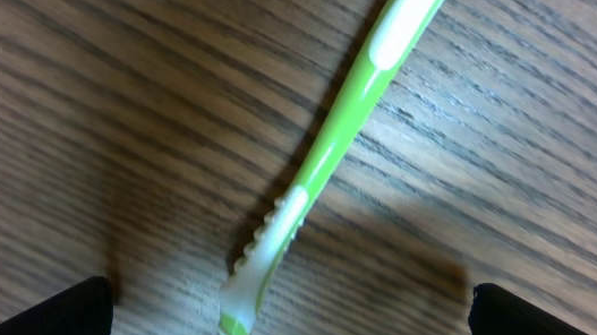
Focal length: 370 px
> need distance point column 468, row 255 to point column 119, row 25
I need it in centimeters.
10.8
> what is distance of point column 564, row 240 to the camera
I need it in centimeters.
10.0
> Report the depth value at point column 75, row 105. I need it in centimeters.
9.1
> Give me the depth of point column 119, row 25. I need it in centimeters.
8.7
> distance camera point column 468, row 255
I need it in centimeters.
10.1
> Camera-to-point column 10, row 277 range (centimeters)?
10.0
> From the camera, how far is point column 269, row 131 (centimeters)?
9.3
